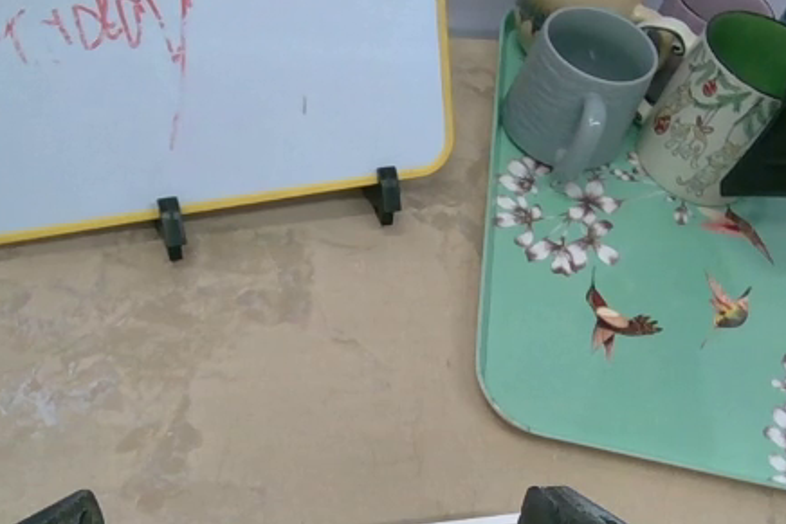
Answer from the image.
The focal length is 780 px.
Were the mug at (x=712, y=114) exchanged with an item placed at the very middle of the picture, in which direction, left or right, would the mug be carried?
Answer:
Left.
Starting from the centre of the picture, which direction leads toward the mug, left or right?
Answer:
Right.
